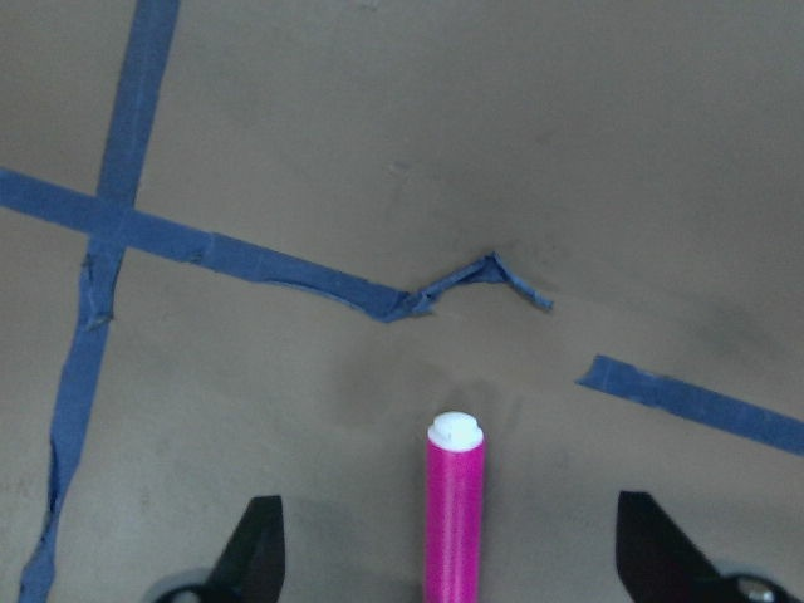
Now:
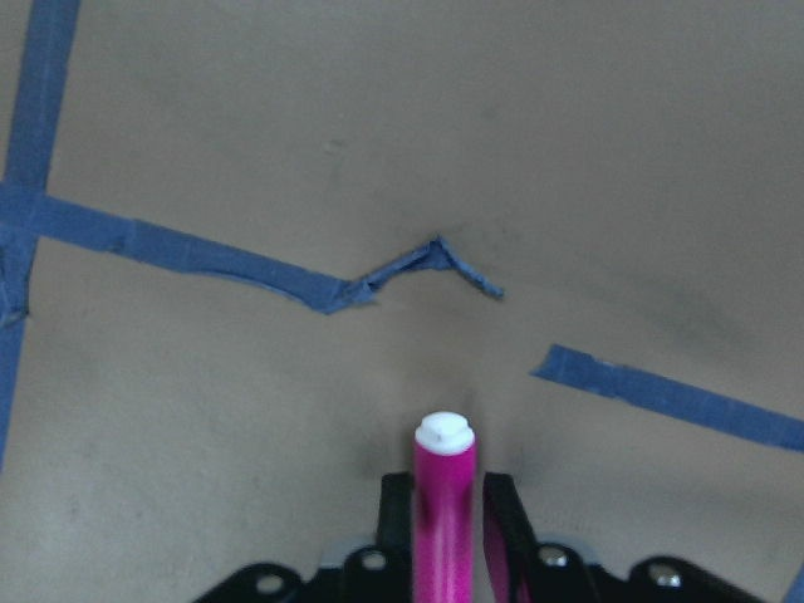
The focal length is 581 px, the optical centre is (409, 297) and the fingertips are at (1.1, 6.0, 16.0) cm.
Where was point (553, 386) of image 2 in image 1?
[597, 394]
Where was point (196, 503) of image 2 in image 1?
[258, 498]
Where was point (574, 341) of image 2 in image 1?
[618, 352]
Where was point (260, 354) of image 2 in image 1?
[323, 359]
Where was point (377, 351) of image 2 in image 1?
[432, 358]
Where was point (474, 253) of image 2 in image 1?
[525, 267]
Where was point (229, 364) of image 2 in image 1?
[294, 368]
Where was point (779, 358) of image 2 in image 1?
out of view
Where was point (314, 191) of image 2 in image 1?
[378, 209]
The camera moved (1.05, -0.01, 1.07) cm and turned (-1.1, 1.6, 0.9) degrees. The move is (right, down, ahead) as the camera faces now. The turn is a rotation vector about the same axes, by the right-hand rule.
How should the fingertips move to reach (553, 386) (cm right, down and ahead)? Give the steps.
In image 1: (597, 394)
Lens distortion: small
Corrected for the turn = (597, 394) rotated by (1.1, -1.6, -0.9) degrees = (580, 379)
Shift in x = 580 − 553 = 27 px
Pixels from centre = 580 − 409 = 171 px
Depth = (focal length × move right − pixels from centre × move ahead) ÷ shift = (581 × 1.05 − 171 × 1.07) ÷ 27 = (610.05 − 182.97) ÷ 27 = 427.08 ÷ 27 = 15.8 cm
Right of the camera = (x − centre x) × depth ÷ focal length = (553 − 409) × 15.8 ÷ 581 = 3.9 cm
Down from the camera = (y − centre y) × depth ÷ focal length = (386 − 297) × 15.8 ÷ 581 = 2.4 cm
From the fingertips = (right, down, depth) − fingertips = (3.9, 2.4, 15.8) − (1.1, 6.0, 16.0) = (2.8, -3.6, -0.2) cm
Would closing now pinch that exact spot? no
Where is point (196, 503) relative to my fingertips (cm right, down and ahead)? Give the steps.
In image 1: (258, 498)
Lens distortion: small
Corrected for the turn = (258, 498) rotated by (1.1, -1.6, -0.9) degrees = (245, 490)
Shift in x = 245 − 196 = 49 px
Pixels from centre = 245 − 409 = -164 px
Depth = (focal length × move right − pixels from centre × move ahead) ÷ shift = (581 × 1.05 − (-164) × 1.07) ÷ 49 = (610.05 − (-175.48)) ÷ 49 = 785.53 ÷ 49 = 16.0 cm
Right of the camera = (x − centre x) × depth ÷ focal length = (196 − 409) × 16.0 ÷ 581 = -5.9 cm
Down from the camera = (y − centre y) × depth ÷ focal length = (503 − 297) × 16.0 ÷ 581 = 5.7 cm
From the fingertips = (right, down, depth) − fingertips = (-5.9, 5.7, 16.0) − (1.1, 6.0, 16.0) = (-7.0, -0.3, 0.0) cm
Would closing now pinch that exact spot? no
